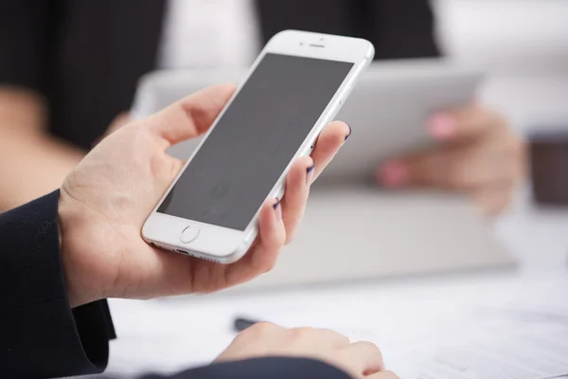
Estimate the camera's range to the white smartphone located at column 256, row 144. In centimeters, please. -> 43 cm
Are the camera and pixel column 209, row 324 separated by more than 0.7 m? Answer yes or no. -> no
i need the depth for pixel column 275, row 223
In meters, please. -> 0.39 m
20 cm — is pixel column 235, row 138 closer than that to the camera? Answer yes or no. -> no
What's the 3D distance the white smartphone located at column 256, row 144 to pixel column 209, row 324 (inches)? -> 4 in
